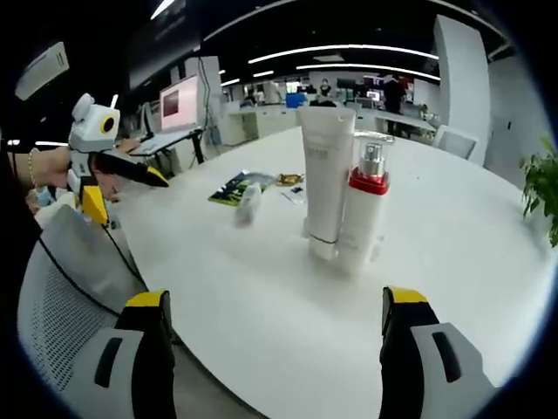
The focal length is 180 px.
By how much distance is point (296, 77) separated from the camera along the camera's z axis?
14.441 feet

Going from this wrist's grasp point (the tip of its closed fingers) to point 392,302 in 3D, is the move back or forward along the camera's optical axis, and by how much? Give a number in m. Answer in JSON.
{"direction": "back", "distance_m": 0.053}

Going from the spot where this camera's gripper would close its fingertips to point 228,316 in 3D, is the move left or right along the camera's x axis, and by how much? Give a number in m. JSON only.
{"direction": "left", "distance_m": 0.066}

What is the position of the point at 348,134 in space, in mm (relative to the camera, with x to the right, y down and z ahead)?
(66, -69, 149)

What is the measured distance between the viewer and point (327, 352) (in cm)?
13.9

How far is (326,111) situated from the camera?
0.495 feet

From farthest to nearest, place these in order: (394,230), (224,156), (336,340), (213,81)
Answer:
(213,81)
(224,156)
(394,230)
(336,340)

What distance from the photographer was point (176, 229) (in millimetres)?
336

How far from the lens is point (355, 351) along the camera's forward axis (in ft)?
0.437

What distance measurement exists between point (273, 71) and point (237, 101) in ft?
7.188

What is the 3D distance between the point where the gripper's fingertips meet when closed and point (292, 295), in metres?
0.088

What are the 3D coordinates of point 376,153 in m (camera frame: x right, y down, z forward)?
(0.087, -0.050, 0.138)

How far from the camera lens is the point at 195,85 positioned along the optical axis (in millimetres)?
572

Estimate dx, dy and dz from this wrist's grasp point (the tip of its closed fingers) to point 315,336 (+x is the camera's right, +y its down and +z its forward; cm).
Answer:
(2.9, 7.4, 2.9)

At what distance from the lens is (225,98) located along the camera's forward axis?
140.47 inches

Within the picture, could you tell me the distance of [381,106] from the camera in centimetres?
336.1

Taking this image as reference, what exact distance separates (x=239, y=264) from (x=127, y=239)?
0.962ft

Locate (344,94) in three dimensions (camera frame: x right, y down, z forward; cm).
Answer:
(193.8, -327.7, 420.8)

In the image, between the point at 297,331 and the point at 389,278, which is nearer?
the point at 297,331

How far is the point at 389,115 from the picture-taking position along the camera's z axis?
82.62 inches

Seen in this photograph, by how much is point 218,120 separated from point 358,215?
407.2cm

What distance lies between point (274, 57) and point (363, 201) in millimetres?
5843

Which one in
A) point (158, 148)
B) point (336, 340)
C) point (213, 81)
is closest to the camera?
point (336, 340)

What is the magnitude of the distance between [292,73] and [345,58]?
167.4 cm

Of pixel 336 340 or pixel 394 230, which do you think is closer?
pixel 336 340

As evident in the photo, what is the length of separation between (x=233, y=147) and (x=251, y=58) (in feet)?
10.121
